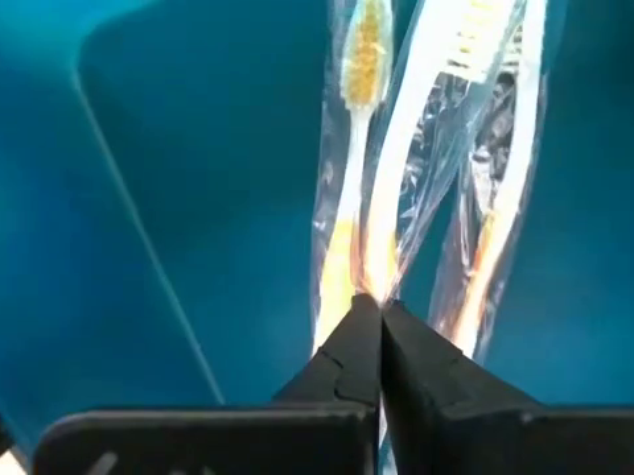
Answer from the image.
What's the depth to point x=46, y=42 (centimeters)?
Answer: 13.4cm
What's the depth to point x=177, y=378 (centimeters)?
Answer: 16.3cm
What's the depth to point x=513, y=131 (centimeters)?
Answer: 12.6cm
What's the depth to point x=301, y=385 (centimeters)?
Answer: 6.4cm
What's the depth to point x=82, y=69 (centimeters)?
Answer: 14.3cm
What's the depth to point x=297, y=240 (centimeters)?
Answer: 14.8cm
